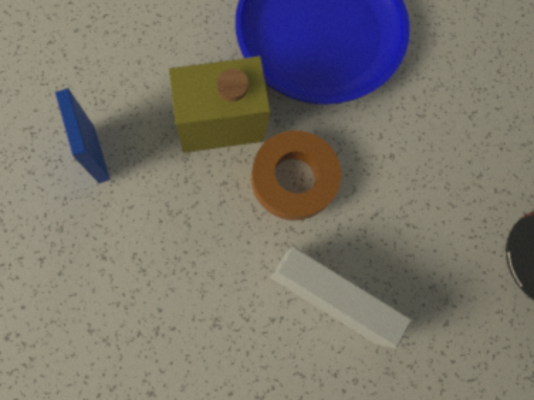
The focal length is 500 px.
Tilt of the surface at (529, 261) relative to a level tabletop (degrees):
90
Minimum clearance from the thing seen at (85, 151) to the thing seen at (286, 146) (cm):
10.7
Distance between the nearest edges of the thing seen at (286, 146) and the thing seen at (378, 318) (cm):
2.6
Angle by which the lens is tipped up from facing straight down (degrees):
14
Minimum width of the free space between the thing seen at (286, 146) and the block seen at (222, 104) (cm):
0.5
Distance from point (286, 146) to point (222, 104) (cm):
6.4
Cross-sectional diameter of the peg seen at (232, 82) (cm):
2.1
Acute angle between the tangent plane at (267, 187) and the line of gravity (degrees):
89
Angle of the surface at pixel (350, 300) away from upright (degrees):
90
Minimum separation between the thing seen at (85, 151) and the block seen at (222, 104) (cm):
5.9
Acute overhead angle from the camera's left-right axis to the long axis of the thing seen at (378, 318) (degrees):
31
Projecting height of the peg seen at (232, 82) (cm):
0.7
